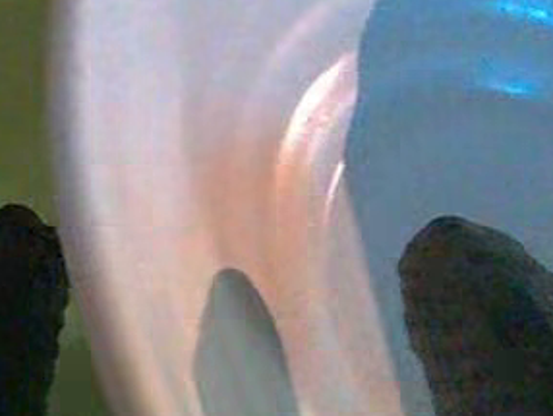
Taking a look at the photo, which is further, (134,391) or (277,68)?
(277,68)

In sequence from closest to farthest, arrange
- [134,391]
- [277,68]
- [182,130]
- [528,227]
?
[134,391] < [182,130] < [277,68] < [528,227]

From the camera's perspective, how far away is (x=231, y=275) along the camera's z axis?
100mm

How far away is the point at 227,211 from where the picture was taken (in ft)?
0.337

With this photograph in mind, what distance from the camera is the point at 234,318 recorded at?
0.098 metres

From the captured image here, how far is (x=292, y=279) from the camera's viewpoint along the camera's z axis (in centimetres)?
12.1

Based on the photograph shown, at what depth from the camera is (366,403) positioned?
11.7cm

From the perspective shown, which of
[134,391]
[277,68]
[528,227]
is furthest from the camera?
[528,227]

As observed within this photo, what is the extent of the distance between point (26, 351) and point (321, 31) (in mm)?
71

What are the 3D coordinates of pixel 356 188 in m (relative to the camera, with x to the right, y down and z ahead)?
(0.013, -0.003, 0.134)

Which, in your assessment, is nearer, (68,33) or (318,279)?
(68,33)

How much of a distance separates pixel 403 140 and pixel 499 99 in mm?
19

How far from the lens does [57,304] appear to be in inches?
3.32

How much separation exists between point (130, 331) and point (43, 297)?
0.66 inches

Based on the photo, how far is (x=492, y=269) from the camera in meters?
0.088

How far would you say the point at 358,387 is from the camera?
118mm

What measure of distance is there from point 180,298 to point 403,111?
6.7 centimetres

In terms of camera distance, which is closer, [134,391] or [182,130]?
[134,391]

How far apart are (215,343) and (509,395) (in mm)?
31

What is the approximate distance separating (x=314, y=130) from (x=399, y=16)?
0.024 metres

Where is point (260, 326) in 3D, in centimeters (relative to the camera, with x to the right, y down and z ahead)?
(-0.2, 1.6, 10.6)

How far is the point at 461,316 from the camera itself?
0.297 ft

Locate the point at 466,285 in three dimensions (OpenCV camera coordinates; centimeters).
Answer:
(2.0, 0.9, 9.0)
